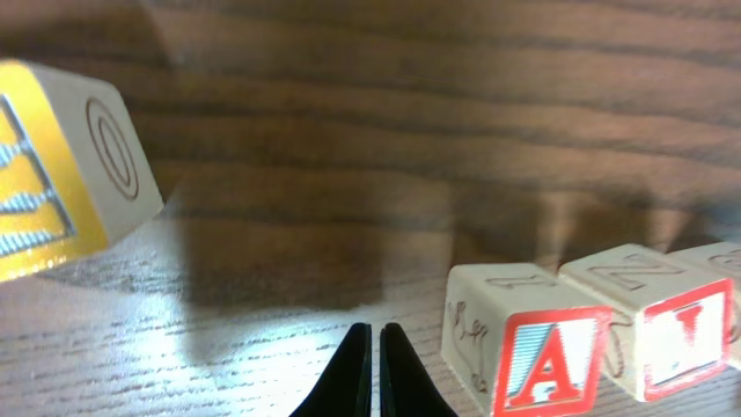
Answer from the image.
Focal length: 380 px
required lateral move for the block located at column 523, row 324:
right
